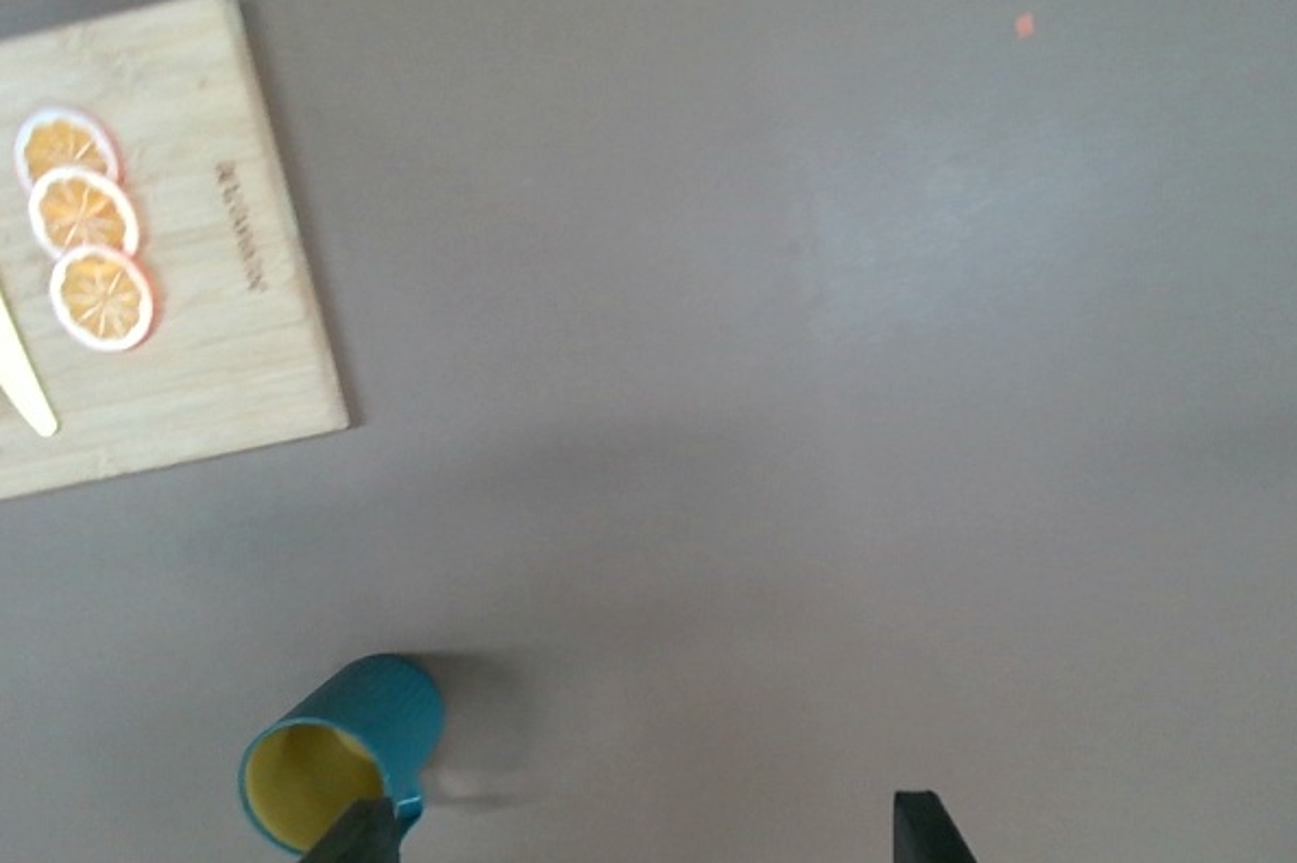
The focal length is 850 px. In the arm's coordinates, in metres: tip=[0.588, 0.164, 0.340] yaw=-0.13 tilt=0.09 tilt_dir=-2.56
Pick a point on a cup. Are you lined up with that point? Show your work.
Cup: pixel (360, 737)
Where the gripper would land: (716, 504)
Offset right in the picture ≈ -0.179 m
Offset up in the picture ≈ -0.103 m
Picture right, in the arm's axes = (cos(yaw), sin(yaw)) = (cos(-0.13), sin(-0.13)) = (0.992, -0.130)
Picture up, in the arm's axes = (-sin(yaw), cos(yaw)) = (0.130, 0.992)
Move = offset right × picture right + offset up × picture up = -0.179 × (0.992, -0.130) + (-0.103) × (0.130, 0.992) = (-0.191, -0.079) m
New position = tip + move = (0.588, 0.164) + (-0.191, -0.079) = (0.397, 0.085) m
Length of the move = √((-0.191)² + (-0.079)²) = 0.207 m
Lined up (within 0.02 m)? 0.207 ≥ 0.02, so no
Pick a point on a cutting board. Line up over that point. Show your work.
Cutting board: pixel (229, 373)
Where the gripper would land: (716, 504)
Offset right in the picture ≈ -0.280 m
Offset up in the picture ≈ 0.080 m
Picture right, in the arm's axes = (cos(yaw), sin(yaw)) = (cos(-0.13), sin(-0.13)) = (0.992, -0.130)
Picture up, in the arm's axes = (-sin(yaw), cos(yaw)) = (0.130, 0.992)
Move = offset right × picture right + offset up × picture up = -0.280 × (0.992, -0.130) + 0.080 × (0.130, 0.992) = (-0.267, 0.116) m
New position = tip + move = (0.588, 0.164) + (-0.267, 0.116) = (0.321, 0.280) m
Length of the move = √((-0.267)² + 0.116²) = 0.291 m
Lined up before the move (within 0.02 m)? 0.291 ≥ 0.02, so no
